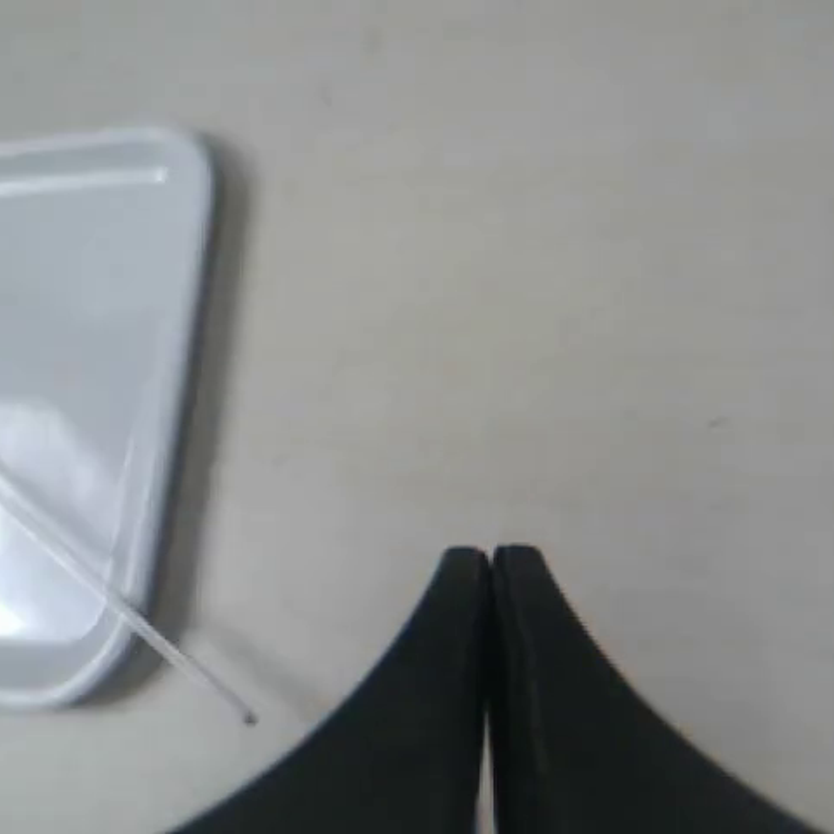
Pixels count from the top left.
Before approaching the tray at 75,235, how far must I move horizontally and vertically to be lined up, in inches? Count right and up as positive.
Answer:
[-5.5, 0.6]
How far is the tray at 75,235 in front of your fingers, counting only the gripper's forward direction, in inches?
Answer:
7.5
